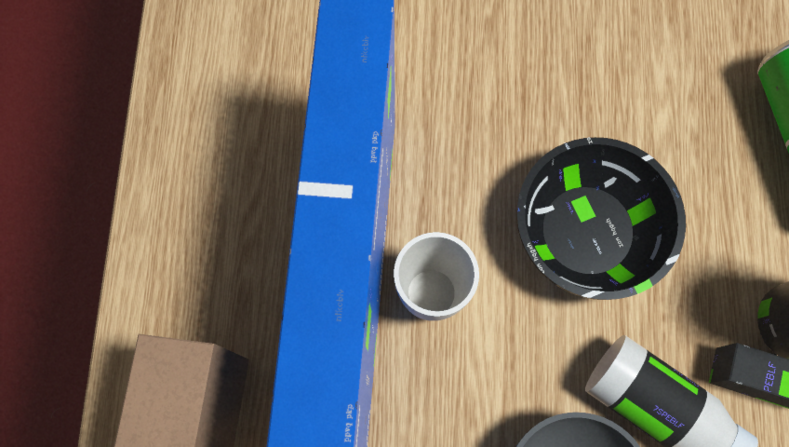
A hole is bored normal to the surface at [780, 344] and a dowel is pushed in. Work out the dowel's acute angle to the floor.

0°

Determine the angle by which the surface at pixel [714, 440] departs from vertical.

62°

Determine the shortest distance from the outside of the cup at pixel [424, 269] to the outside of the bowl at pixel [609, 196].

38 millimetres

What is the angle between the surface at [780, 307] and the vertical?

0°

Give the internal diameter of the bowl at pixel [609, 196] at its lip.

94 millimetres

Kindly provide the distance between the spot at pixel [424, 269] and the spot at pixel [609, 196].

135 millimetres

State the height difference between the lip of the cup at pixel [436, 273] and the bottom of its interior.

65 millimetres

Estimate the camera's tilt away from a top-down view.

15°

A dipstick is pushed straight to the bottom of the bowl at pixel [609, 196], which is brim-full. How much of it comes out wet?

34 millimetres

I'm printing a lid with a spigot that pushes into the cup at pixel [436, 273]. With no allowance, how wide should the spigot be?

43 millimetres

